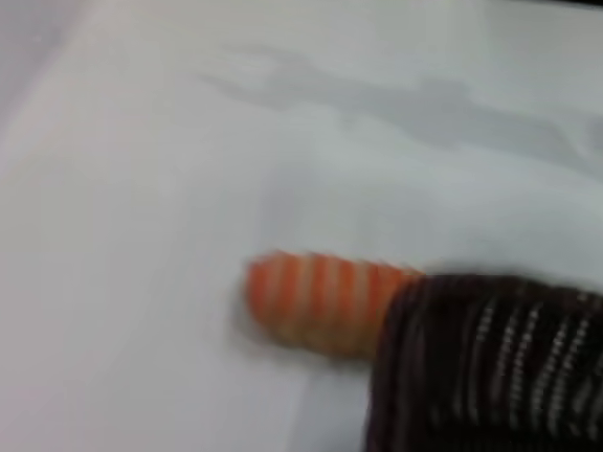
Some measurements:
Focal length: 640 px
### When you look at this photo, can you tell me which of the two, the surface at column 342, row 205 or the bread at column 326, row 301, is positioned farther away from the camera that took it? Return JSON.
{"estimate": "surface at column 342, row 205"}

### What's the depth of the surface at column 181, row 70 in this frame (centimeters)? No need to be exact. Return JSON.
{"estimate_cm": 72}

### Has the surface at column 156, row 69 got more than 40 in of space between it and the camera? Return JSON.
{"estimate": false}

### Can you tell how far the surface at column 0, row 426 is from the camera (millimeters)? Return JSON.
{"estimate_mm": 432}

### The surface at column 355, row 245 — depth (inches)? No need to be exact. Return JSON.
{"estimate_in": 22}

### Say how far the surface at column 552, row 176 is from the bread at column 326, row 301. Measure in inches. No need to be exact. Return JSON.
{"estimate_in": 12}

